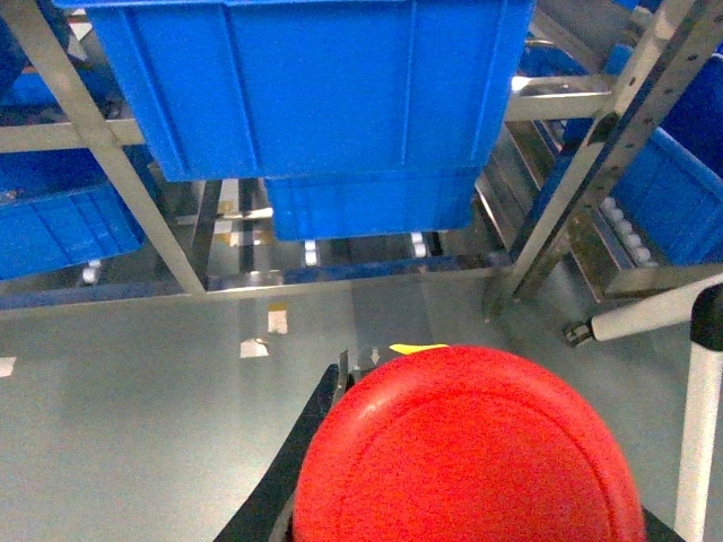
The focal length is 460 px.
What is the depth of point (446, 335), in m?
1.11
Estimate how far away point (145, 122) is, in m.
0.38
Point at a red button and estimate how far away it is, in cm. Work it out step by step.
Pixel: (469, 453)
Opposite edges: (311, 443), (617, 443)
Size in pixels = 617 − 311 = 306 px
True size ≈ 4.3 cm
Depth = focal length × true size ÷ size in pixels = 460 × 4.3 ÷ 306 = 6.5 cm
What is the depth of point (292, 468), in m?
0.07
